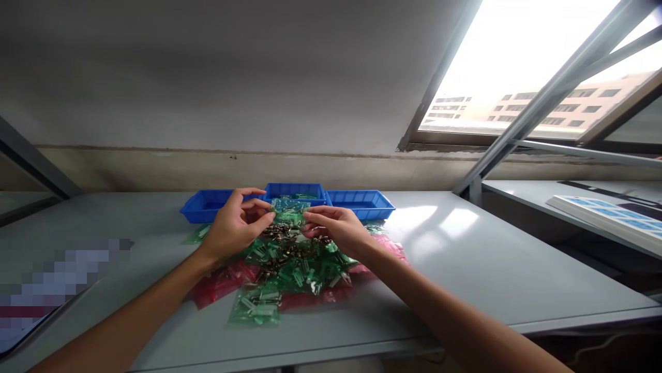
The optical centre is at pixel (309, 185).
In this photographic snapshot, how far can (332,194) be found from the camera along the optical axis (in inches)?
16.80

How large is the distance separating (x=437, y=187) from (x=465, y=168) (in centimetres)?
12.1

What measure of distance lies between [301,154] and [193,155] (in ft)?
1.04

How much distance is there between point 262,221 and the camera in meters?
0.23

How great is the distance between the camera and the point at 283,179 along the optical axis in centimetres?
55.6

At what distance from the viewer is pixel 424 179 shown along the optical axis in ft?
1.94

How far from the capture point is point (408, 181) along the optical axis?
596 mm

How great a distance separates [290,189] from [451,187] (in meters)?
0.59

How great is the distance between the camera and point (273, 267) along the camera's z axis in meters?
0.25

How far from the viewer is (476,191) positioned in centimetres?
51.6

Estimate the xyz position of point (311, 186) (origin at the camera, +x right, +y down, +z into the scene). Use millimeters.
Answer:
(5, 4, 455)

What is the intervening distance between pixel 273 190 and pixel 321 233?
0.22m

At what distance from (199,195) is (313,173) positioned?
0.33 metres

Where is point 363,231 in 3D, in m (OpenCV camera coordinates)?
(0.076, 0.087, 0.230)

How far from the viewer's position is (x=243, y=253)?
0.27 meters

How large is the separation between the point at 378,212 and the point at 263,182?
1.249 ft

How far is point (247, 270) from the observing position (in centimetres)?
24.7

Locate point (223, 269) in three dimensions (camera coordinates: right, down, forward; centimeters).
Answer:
(-13.1, 17.0, 24.9)
